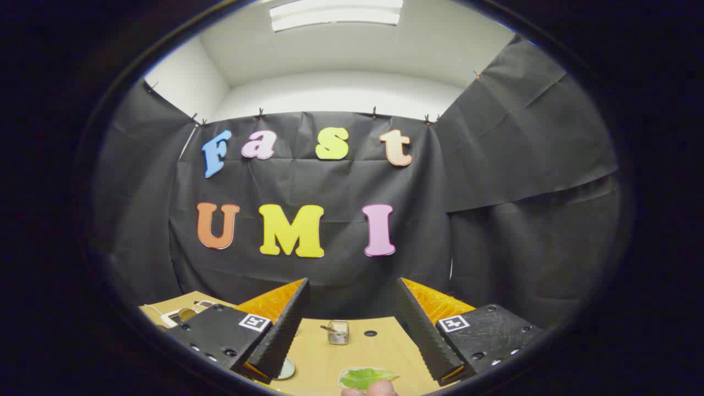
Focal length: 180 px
Compared with the small toaster at (x=338, y=332), the spot at pixel (x=381, y=113) is farther from the lens by 605 millimeters.
Of the spot at pixel (x=413, y=148) and the spot at pixel (x=227, y=220), the one with the larger depth is the spot at pixel (x=413, y=148).
The spot at pixel (x=355, y=161) appears at a camera distance of 1001 millimeters.
The segment joining the small toaster at (x=338, y=332) and the spot at pixel (x=344, y=135) has a length of 1178 millimeters.
The segment joining the spot at pixel (x=381, y=113) and the spot at pixel (x=227, y=220) has a length of 1283 millimeters.
